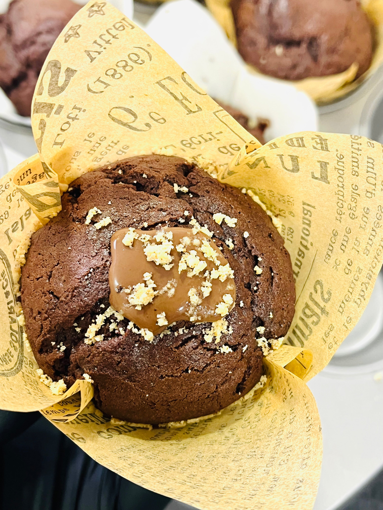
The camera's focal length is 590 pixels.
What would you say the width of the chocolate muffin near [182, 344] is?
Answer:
72mm
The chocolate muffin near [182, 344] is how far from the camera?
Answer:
161mm
